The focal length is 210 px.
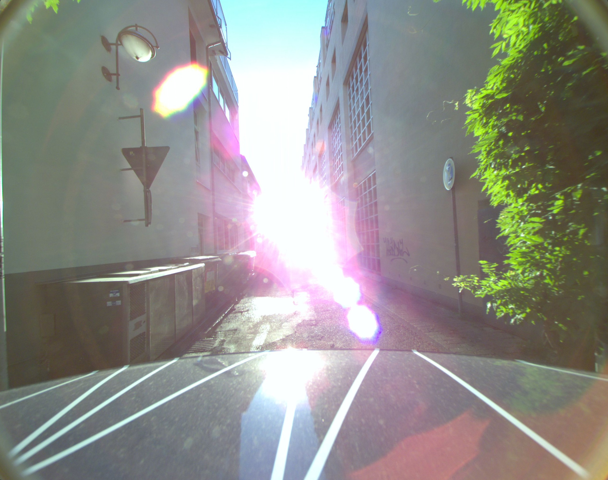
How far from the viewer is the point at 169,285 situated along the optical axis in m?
3.44

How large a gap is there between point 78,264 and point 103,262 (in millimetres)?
393

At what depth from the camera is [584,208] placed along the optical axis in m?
1.43

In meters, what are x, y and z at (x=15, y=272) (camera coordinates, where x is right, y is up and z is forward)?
(-3.02, -0.32, 2.22)

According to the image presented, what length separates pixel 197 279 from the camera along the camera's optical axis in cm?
454

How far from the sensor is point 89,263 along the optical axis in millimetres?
3116

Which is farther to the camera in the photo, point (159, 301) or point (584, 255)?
point (159, 301)

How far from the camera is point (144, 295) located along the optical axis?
2914 mm

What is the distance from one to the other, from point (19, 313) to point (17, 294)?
20cm

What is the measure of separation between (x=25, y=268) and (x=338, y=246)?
1466 cm

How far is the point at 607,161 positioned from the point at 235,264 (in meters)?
8.99

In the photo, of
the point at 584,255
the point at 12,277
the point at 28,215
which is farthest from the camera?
the point at 28,215

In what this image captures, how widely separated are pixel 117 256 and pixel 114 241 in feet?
0.82

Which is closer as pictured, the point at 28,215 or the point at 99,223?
the point at 28,215

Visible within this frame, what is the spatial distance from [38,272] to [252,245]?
13.9 m

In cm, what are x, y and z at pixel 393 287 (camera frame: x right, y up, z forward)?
(288, -146, 694)

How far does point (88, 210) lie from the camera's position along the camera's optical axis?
3127 millimetres

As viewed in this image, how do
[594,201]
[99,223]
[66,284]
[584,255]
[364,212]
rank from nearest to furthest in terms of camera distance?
[594,201] < [584,255] < [66,284] < [99,223] < [364,212]

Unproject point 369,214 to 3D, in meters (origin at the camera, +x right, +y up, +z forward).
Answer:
(3.47, 1.52, 11.54)

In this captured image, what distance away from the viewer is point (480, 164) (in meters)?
1.78

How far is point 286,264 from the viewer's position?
20.4m

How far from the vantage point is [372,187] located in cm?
913

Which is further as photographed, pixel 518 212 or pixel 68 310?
pixel 68 310
